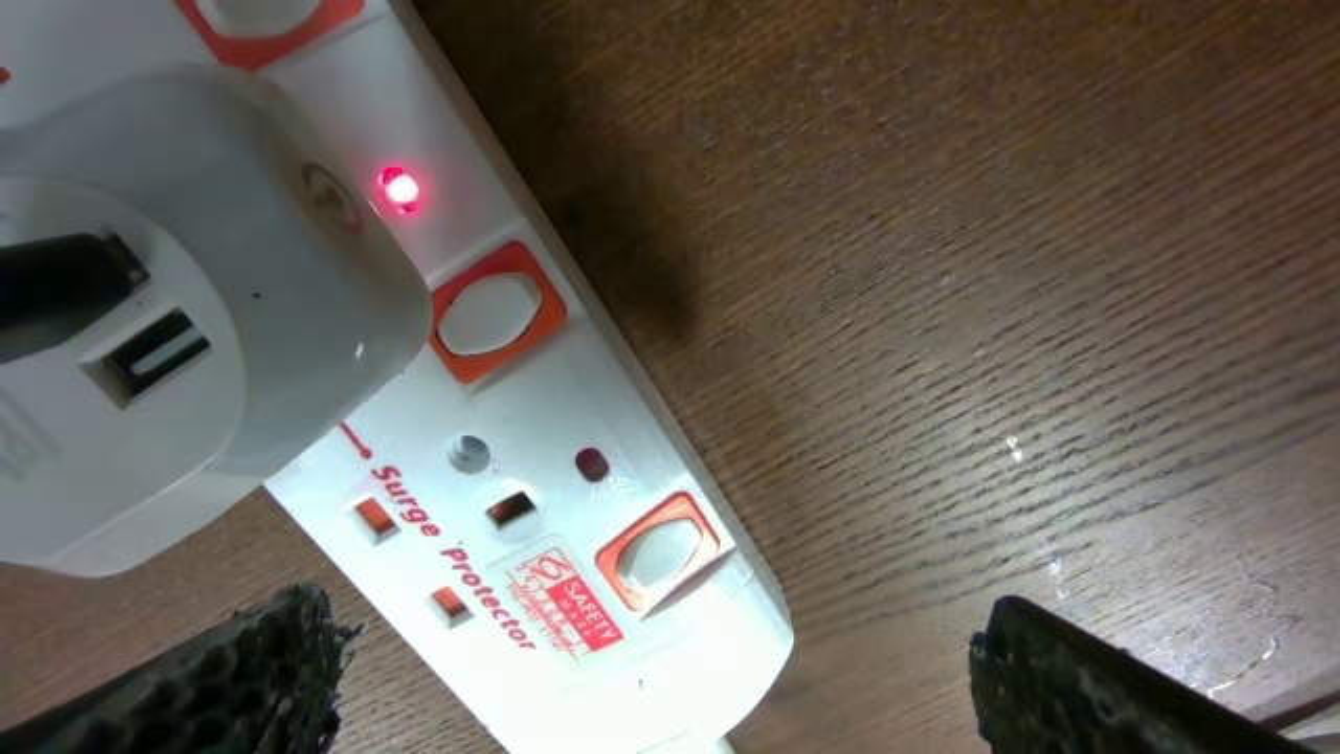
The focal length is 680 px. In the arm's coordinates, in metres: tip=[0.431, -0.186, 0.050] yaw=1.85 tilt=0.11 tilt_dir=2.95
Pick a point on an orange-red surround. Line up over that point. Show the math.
Orange-red surround: at (541, 304)
Where the gripper would land: (655, 508)
Error right in the picture ≈ -0.018 m
Error up in the picture ≈ 0.038 m
Picture right, in the arm's axes = (cos(yaw), sin(yaw)) = (cos(1.85), sin(1.85)) = (-0.276, 0.961)
Picture up, in the arm's axes = (-sin(yaw), cos(yaw)) = (-0.961, -0.276)
Move = error right × picture right + error up × picture up = -0.018 × (-0.276, 0.961) + 0.038 × (-0.961, -0.276) = (-0.032, -0.028) m
New position = tip + move = (0.431, -0.186) + (-0.032, -0.028) = (0.399, -0.214) m
Distance to move = √((-0.032)² + (-0.028)²) = 0.043 m
Lined up before moving (within 0.02 m)? 0.043 ≥ 0.02, so no
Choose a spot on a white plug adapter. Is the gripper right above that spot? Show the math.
White plug adapter: at (170, 334)
Where the gripper would land: (655, 508)
Error right in the picture ≈ -0.054 m
Error up in the picture ≈ 0.043 m
Picture right, in the arm's axes = (cos(yaw), sin(yaw)) = (cos(1.85), sin(1.85)) = (-0.276, 0.961)
Picture up, in the arm's axes = (-sin(yaw), cos(yaw)) = (-0.961, -0.276)
Move = error right × picture right + error up × picture up = -0.054 × (-0.276, 0.961) + 0.043 × (-0.961, -0.276) = (-0.026, -0.064) m
New position = tip + move = (0.431, -0.186) + (-0.026, -0.064) = (0.405, -0.250) m
Distance to move = √((-0.026)² + (-0.064)²) = 0.069 m
Lined up (within 0.02 m)? 0.069 ≥ 0.02, so no
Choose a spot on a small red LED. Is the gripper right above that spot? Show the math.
Small red LED: at (394, 189)
Where the gripper would land: (655, 508)
Error right in the picture ≈ -0.040 m
Error up in the picture ≈ 0.056 m
Picture right, in the arm's axes = (cos(yaw), sin(yaw)) = (cos(1.85), sin(1.85)) = (-0.276, 0.961)
Picture up, in the arm's axes = (-sin(yaw), cos(yaw)) = (-0.961, -0.276)
Move = error right × picture right + error up × picture up = -0.040 × (-0.276, 0.961) + 0.056 × (-0.961, -0.276) = (-0.043, -0.054) m
New position = tip + move = (0.431, -0.186) + (-0.043, -0.054) = (0.388, -0.240) m
Distance to move = √((-0.043)² + (-0.054)²) = 0.069 m
Lined up (within 0.02 m)? 0.069 ≥ 0.02, so no
